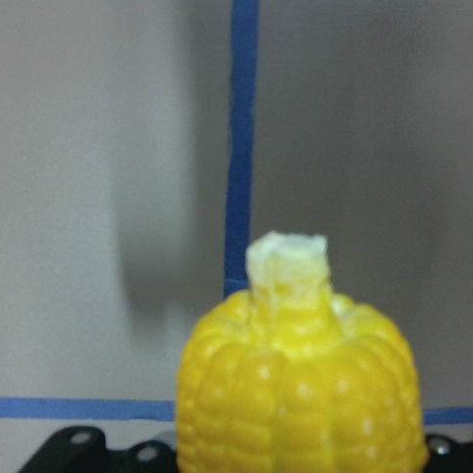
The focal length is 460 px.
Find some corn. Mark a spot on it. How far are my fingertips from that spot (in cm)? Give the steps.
Where the fingertips would meet: at (280, 402), depth ≈ 16.0 cm
Corn: at (299, 395), depth ≈ 9.4 cm
Ahead = object depth - fingertip depth = 9.4 - 16.0 = -6.6 cm
Right of the fingertips ≈ -0.1 cm
Down from the fingertips ≈ -2.5 cm
Straight-line distance = sqrt(ahead^2 + right^2 + down^2) = sqrt((-6.6)^2 + (-0.1)^2 + (-2.5)^2) = 7.1 cm
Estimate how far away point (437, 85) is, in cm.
17.5
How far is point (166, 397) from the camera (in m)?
0.20
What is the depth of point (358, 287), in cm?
19.1
